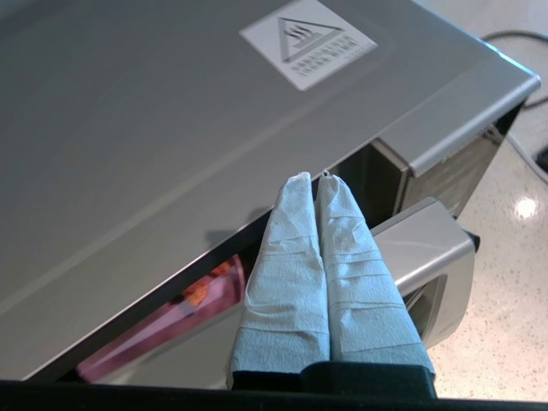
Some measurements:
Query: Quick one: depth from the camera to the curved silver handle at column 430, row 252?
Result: The depth is 15.6 cm.
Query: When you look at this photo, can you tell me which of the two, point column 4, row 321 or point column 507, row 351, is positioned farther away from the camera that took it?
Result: Point column 507, row 351.
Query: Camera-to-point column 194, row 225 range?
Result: Estimated at 19.2 cm.
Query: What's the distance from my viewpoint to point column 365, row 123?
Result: 20.2 cm, roughly.
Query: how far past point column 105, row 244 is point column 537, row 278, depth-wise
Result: Point column 537, row 278 sits 21.6 cm further back.
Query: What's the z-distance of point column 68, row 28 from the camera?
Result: Roughly 31.1 cm from the viewpoint.
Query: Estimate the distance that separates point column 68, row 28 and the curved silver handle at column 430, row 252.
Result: Looks like 33.4 cm.
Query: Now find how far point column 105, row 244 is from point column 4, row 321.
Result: My estimate is 5.9 cm.
